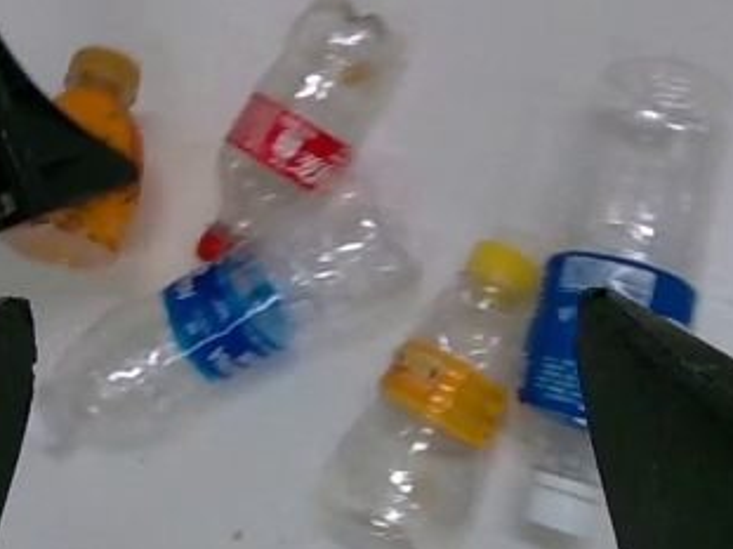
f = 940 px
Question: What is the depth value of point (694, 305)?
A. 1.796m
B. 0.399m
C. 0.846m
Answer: B

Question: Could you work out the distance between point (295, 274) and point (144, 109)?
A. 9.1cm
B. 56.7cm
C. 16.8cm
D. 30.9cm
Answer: C

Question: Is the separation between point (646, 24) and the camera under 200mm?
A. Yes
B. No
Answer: B

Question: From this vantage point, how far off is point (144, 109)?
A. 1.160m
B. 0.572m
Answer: B

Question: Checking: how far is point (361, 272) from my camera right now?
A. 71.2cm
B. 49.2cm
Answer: B

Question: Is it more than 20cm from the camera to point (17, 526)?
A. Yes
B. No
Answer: A

